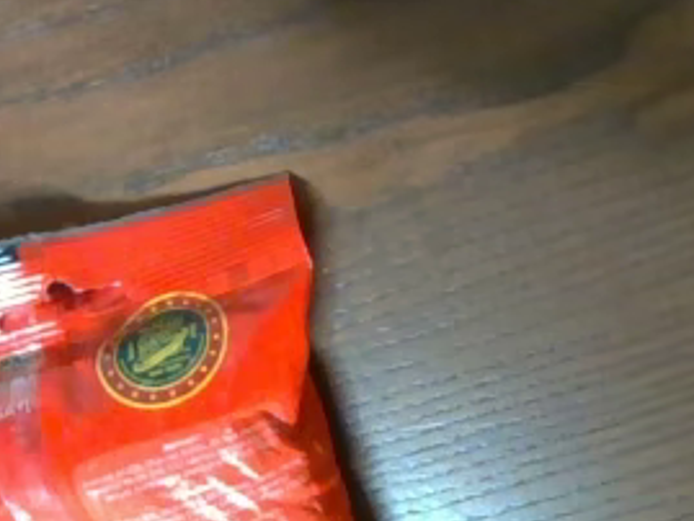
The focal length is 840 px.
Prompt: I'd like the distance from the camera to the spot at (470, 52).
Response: approx. 199 mm

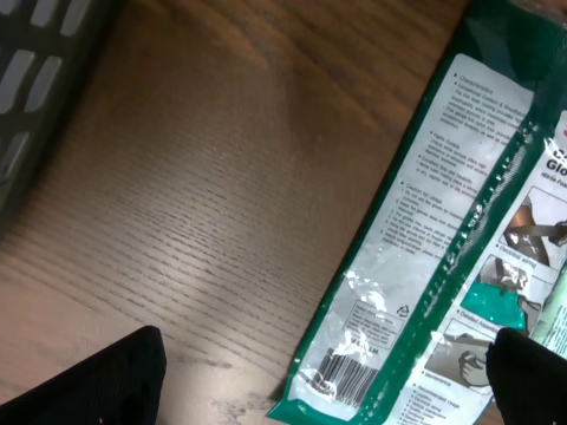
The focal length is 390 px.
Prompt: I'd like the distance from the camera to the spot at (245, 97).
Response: approx. 223 mm

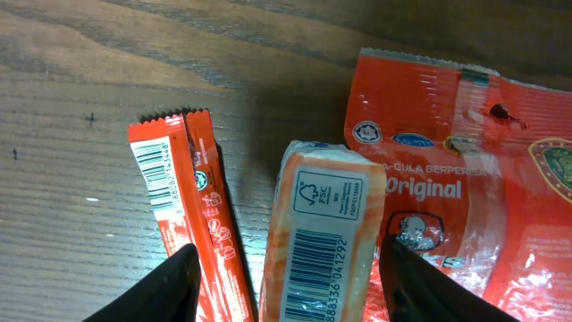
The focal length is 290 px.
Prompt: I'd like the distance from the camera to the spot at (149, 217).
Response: approx. 128 mm

